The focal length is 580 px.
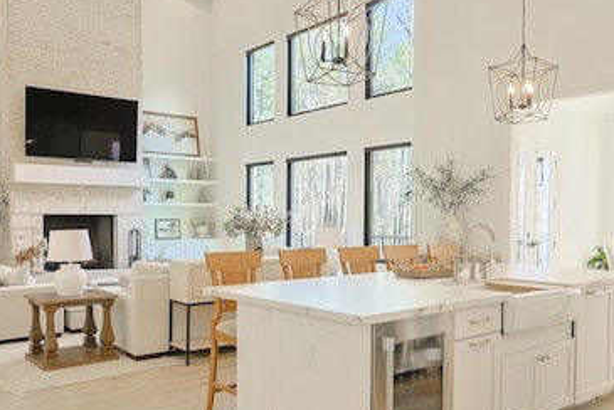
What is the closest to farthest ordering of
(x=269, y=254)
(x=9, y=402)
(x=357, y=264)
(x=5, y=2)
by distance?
(x=9, y=402) → (x=357, y=264) → (x=269, y=254) → (x=5, y=2)

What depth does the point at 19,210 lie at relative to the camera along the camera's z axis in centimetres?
838

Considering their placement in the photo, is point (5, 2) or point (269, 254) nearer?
point (269, 254)

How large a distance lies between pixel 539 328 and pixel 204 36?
32.6ft

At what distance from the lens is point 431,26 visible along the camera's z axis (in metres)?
8.01

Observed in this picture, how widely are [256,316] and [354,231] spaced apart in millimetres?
6308

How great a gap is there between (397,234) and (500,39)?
295 cm

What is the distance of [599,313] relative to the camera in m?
3.90

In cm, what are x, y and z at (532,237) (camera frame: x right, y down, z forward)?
(300, 46, 806)

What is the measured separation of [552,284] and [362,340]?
5.31 feet

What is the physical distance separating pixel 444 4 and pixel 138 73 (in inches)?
201

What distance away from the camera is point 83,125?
9.04 metres

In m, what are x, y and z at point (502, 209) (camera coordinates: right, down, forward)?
(2.35, 0.07, 7.31)

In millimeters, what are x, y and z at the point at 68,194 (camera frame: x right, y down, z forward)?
(-3823, -175, 8929)

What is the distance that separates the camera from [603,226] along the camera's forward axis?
9.82 meters

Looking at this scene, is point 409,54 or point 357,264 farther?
point 409,54

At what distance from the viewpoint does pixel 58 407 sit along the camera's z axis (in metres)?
3.60

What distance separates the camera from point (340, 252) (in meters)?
4.41

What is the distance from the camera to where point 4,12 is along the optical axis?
8481 millimetres

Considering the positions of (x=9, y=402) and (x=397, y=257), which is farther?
(x=397, y=257)

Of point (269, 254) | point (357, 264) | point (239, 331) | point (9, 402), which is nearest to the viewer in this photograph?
point (239, 331)

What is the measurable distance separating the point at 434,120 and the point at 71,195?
5634mm

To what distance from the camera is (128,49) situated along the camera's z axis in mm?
9767
